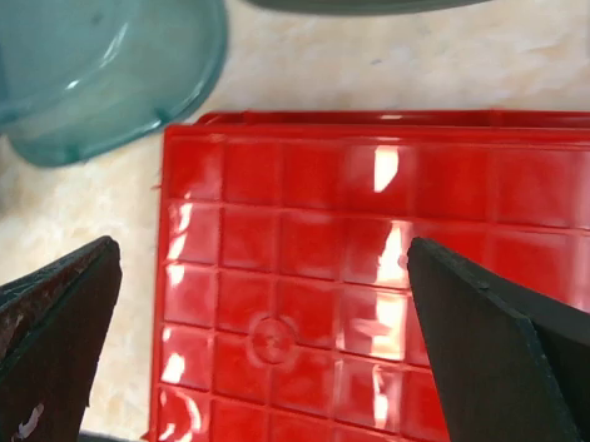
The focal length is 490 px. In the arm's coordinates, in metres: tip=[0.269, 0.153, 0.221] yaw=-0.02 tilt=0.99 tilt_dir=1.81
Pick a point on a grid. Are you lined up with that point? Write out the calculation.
Grid: at (292, 372)
Spot straight below the gripper: (358, 233)
Offset right in the image ≈ -0.040 m
Offset up in the image ≈ -0.082 m
Image right, in the arm's axes = (cos(yaw), sin(yaw)) = (cos(-0.02), sin(-0.02)) = (1.000, -0.020)
Image up, in the arm's axes = (-sin(yaw), cos(yaw)) = (0.020, 1.000)
Move = offset right × image right + offset up × image up = -0.040 × (1.000, -0.020) + (-0.082) × (0.020, 1.000) = (-0.042, -0.081) m
Goal = tip + move = (0.269, 0.153) + (-0.042, -0.081) = (0.227, 0.072) m
Length of the move = √((-0.042)² + (-0.081)²) = 0.091 m
Lined up (within 0.02 m)? 0.091 ≥ 0.02, so no
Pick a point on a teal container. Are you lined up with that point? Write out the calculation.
Teal container: at (119, 45)
Spot straight below the gripper: (358, 233)
Offset right in the image ≈ -0.178 m
Offset up in the image ≈ 0.133 m
Image right, in the arm's axes = (cos(yaw), sin(yaw)) = (cos(-0.02), sin(-0.02)) = (1.000, -0.020)
Image up, in the arm's axes = (-sin(yaw), cos(yaw)) = (0.020, 1.000)
Move = offset right × image right + offset up × image up = -0.178 × (1.000, -0.020) + 0.133 × (0.020, 1.000) = (-0.175, 0.137) m
Goal = tip + move = (0.269, 0.153) + (-0.175, 0.137) = (0.094, 0.290) m
Length of the move = √((-0.175)² + 0.137²) = 0.222 m
Lined up (within 0.02 m)? 0.222 ≥ 0.02, so no
